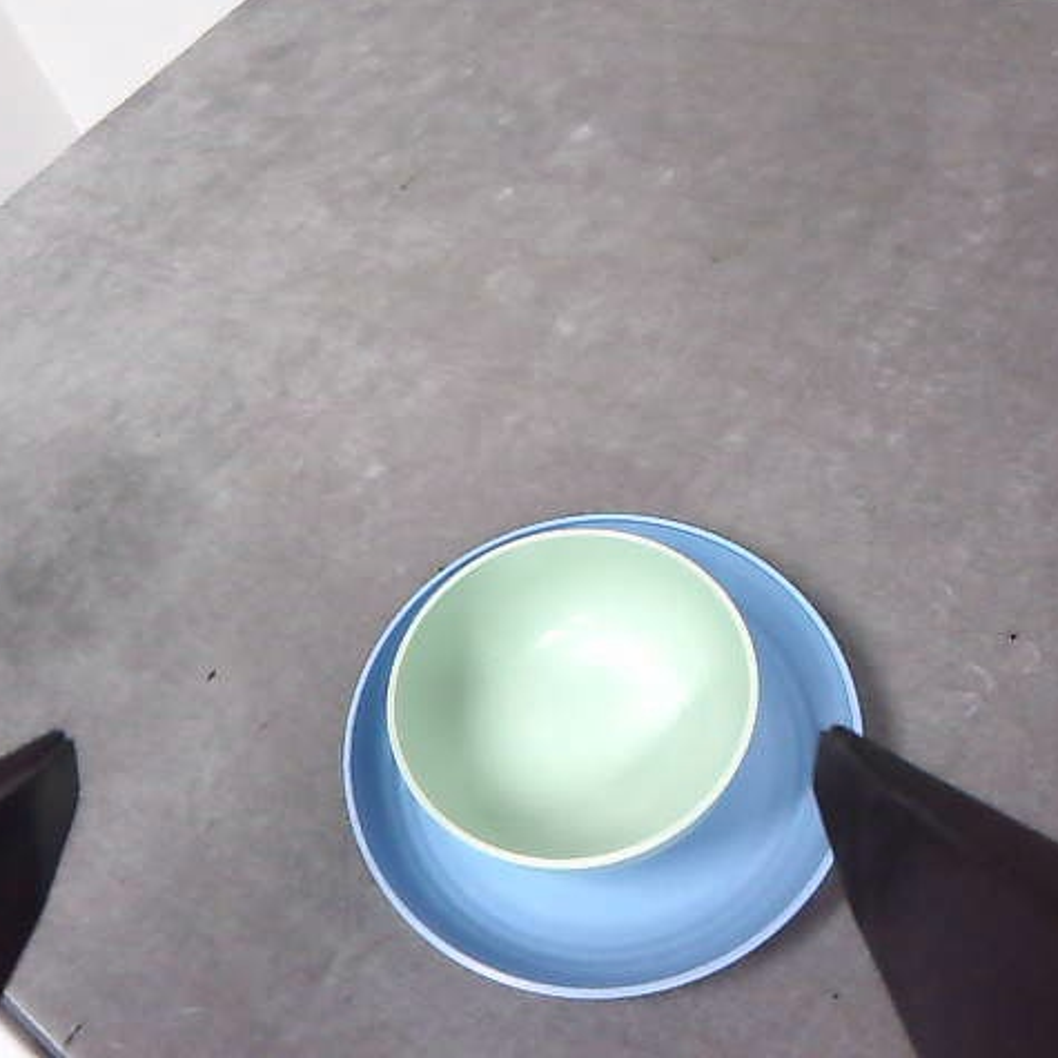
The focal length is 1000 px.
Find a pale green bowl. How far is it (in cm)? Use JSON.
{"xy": [573, 684], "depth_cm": 42.5}
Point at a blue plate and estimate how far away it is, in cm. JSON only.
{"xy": [658, 923], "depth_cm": 36.2}
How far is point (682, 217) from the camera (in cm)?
59.3
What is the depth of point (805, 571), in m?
0.43
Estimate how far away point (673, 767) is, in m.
0.39
